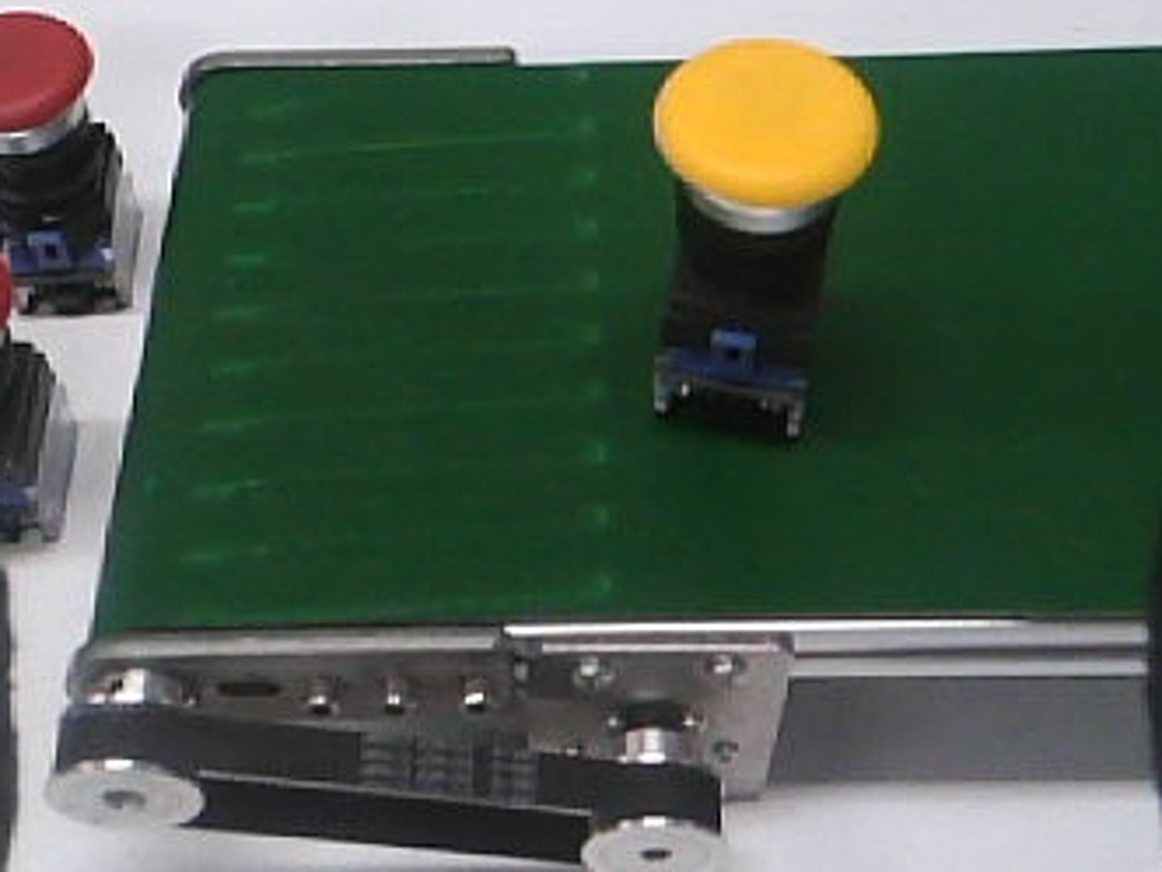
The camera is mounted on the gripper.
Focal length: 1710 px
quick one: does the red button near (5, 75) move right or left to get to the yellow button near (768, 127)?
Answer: right
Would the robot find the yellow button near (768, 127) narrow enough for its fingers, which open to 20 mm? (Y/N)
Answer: N
